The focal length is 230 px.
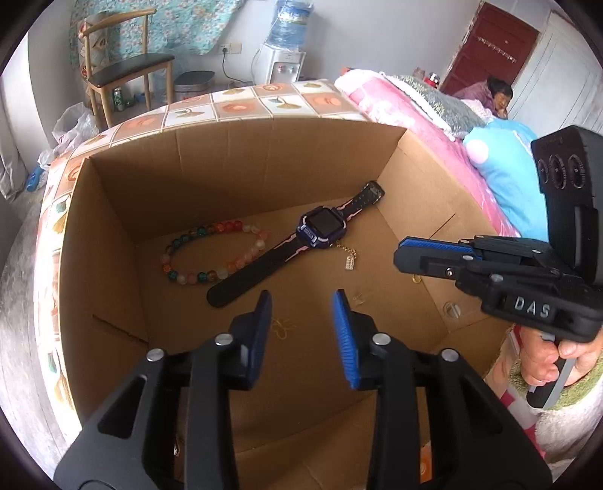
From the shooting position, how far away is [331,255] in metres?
0.239

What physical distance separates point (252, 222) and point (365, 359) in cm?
18.8

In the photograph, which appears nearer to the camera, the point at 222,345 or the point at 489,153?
the point at 222,345

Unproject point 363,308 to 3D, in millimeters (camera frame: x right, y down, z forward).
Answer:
(60, 67, 215)

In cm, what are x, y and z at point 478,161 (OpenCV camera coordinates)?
(39.0, -17.3, 38.3)

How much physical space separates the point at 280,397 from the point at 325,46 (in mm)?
2128

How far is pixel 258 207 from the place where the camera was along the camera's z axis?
9.20 inches

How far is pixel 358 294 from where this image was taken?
0.222m

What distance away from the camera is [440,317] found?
0.229 meters

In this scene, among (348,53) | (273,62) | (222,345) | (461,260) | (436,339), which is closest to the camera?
(222,345)

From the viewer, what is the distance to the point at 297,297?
206 mm

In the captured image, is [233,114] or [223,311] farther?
[233,114]

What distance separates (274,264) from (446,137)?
1.829ft

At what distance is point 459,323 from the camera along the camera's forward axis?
205 mm

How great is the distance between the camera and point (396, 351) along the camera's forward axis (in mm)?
70

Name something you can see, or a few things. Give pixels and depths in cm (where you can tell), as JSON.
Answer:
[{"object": "open brown cardboard box", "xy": [113, 234], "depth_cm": 13.7}, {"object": "dark purple square-faced strap watch", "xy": [320, 228], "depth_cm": 23.6}, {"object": "small gold chain charm", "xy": [349, 260]}, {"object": "multicoloured glass-bead bracelet", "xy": [211, 256]}]

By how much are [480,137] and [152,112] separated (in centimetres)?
69.0

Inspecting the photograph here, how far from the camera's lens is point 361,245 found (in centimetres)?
25.6
